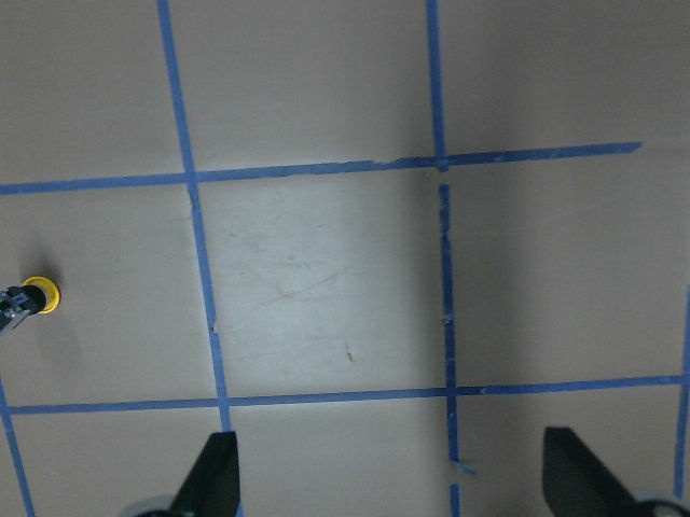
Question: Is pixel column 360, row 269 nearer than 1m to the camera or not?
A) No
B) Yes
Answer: B

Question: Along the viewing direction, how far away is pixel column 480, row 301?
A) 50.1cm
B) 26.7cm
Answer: A

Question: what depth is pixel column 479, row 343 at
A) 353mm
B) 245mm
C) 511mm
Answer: C

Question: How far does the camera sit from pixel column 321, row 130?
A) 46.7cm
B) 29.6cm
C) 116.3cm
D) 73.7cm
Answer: A

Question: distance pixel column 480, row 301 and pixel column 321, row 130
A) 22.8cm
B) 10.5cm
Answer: A

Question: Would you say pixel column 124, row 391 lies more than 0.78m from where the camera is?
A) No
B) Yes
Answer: A

